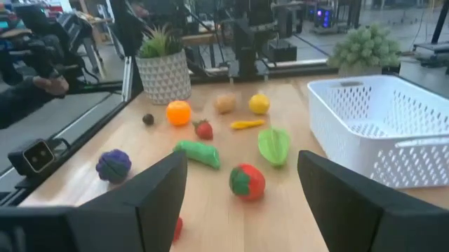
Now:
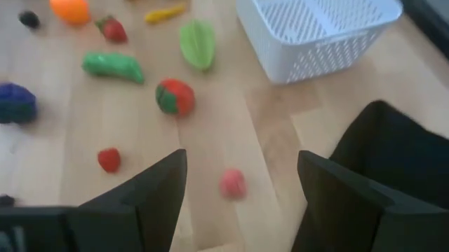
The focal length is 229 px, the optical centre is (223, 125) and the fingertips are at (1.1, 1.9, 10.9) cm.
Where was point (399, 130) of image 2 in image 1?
out of view
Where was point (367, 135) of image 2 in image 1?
out of view
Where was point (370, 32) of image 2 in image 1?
out of view
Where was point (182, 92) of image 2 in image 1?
[255, 176]
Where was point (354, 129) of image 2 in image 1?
out of view
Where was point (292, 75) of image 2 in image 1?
[373, 178]
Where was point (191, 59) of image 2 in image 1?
[266, 155]
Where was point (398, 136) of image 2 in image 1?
out of view
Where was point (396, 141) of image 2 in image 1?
out of view
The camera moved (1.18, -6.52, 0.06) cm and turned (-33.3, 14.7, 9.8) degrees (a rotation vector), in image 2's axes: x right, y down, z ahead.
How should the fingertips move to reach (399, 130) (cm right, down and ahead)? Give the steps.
In image 1: out of view, so can't triangulate
Depth: about 25.7 cm
Right of the camera: about 20.0 cm
Down from the camera: about 0.6 cm
From the fingertips = (right, down, depth) - fingertips = (20.0, 0.6, 25.7) - (1.1, 1.9, 10.9) = (18.9, -1.3, 14.8) cm
Between the fingers? no
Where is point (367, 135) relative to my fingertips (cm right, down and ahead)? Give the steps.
In image 1: out of view, so can't triangulate
Depth: about 25.9 cm
Right of the camera = (x - centre x) * depth / focal length = (367 - 223) * 25.9 / 229 = 16.3 cm
Down from the camera = (y - centre y) * depth / focal length = (135 - 125) * 25.9 / 229 = 1.1 cm
From the fingertips = (right, down, depth) - fingertips = (16.3, 1.1, 25.9) - (1.1, 1.9, 10.9) = (15.2, -0.8, 15.0) cm
Between the fingers? no
